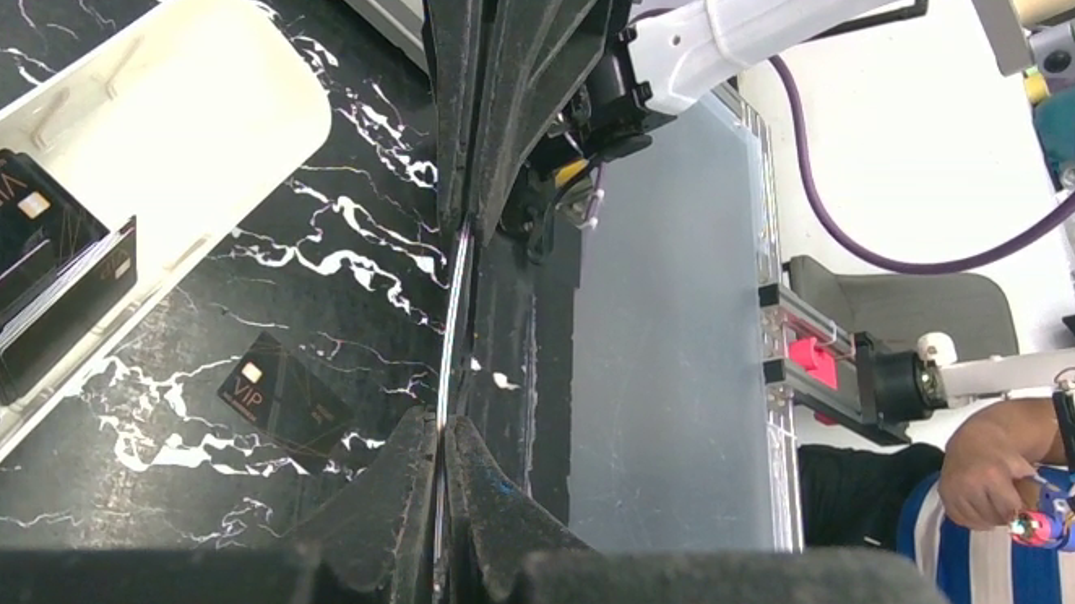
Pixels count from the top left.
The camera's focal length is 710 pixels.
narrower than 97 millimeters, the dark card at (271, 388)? yes
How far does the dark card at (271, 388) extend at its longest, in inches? 3.2 inches
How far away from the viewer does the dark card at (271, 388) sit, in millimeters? 434 millimeters
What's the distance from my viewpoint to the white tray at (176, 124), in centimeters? 42.7 centimeters
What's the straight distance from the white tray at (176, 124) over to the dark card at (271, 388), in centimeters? 17.2 centimeters
